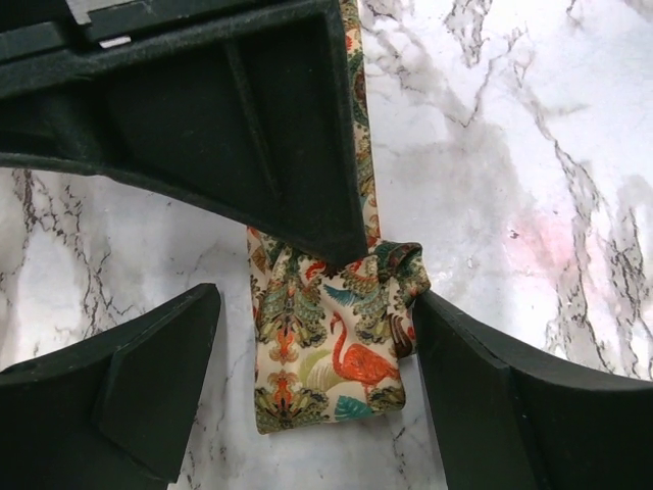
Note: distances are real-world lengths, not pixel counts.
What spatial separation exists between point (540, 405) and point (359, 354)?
6.9cm

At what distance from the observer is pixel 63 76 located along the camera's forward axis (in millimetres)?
75

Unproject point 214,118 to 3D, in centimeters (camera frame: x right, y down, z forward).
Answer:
(-2.8, -3.2, 9.8)

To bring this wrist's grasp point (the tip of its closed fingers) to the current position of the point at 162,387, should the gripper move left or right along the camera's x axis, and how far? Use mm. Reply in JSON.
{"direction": "left", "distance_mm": 37}

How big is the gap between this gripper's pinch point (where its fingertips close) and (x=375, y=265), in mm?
31

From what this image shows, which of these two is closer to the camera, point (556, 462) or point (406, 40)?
point (556, 462)

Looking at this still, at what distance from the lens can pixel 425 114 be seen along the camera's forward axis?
0.18 m

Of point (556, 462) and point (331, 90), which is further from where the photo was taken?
point (331, 90)

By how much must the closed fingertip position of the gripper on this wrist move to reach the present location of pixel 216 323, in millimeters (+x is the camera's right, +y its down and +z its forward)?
(-36, 9, 3)

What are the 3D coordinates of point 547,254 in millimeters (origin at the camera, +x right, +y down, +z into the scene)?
(88, 2, 161)

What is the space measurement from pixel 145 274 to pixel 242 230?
4.1 cm

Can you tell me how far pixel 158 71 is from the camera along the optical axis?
89 mm

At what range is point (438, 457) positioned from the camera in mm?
141

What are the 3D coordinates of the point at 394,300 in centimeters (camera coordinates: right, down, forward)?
(2.1, 1.6, 12.9)

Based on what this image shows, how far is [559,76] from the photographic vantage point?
0.599ft

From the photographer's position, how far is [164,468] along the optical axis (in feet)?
0.35

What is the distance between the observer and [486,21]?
189 mm

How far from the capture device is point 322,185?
116mm

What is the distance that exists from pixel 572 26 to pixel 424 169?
0.11m

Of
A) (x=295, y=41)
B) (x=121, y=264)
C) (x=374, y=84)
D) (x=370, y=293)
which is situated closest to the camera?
(x=295, y=41)

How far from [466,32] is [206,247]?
6.13 inches

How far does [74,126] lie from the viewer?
8.3 centimetres

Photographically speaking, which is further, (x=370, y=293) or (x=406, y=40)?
(x=406, y=40)

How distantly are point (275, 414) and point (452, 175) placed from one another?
11.7 centimetres

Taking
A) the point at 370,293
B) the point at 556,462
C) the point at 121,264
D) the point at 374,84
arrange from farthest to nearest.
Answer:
1. the point at 374,84
2. the point at 121,264
3. the point at 370,293
4. the point at 556,462

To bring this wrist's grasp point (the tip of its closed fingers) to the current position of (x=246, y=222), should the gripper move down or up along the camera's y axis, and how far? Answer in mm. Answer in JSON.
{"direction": "up", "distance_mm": 27}

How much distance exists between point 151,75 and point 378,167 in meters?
0.10
